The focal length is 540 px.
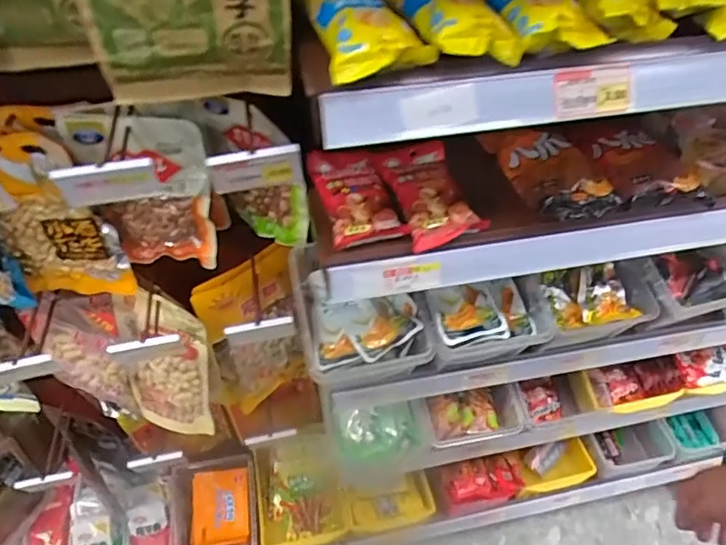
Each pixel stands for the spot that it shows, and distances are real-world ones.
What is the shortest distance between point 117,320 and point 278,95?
0.45m

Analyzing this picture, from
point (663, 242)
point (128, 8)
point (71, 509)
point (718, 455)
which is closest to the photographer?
point (128, 8)

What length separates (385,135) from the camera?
1.471 feet

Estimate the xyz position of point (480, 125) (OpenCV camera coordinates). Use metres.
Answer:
(0.099, -0.124, 0.459)

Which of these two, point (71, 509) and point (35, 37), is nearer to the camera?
point (35, 37)

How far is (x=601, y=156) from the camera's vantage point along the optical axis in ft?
2.15

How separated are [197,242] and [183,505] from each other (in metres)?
0.67

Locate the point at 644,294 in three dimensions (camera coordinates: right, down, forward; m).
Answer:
(0.415, 0.033, 0.802)

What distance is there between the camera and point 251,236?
78.4cm

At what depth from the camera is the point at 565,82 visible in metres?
0.46

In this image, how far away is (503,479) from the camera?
109.6cm

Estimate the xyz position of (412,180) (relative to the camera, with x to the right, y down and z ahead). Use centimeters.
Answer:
(5.7, -10.7, 63.0)

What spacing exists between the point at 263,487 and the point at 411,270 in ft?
2.57

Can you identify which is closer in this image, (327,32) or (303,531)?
(327,32)

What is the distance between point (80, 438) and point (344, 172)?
768 mm

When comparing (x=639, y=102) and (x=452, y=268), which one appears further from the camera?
(x=452, y=268)

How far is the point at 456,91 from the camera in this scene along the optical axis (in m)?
0.45

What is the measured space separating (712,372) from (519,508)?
0.48m

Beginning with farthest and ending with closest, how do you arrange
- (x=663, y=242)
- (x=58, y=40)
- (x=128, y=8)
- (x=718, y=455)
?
1. (x=718, y=455)
2. (x=663, y=242)
3. (x=58, y=40)
4. (x=128, y=8)

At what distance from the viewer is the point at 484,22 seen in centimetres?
43.7

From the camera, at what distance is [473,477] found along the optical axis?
1.07 meters

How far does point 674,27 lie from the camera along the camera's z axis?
0.48 m

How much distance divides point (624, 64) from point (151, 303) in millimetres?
631
